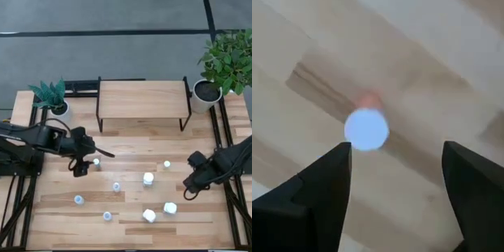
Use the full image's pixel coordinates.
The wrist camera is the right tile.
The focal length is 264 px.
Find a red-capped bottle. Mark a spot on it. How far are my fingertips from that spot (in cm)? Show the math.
Where the fingertips would meet: at (400, 154), depth ~ 10.9 cm
Red-capped bottle: at (366, 130), depth ~ 16.2 cm
Forward = object depth - fingertip depth = 16.2 - 10.9 = 5.3 cm
Right of the fingertips ~ -1.5 cm
Down from the fingertips ~ -0.6 cm
Total distance = sqrt(forward**2 + right**2 + down**2) = sqrt(5.3**2 + (-1.5)**2 + (-0.6)**2) = 5.5 cm
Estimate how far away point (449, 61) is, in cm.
21.2
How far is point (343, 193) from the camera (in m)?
0.086
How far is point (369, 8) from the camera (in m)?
0.201
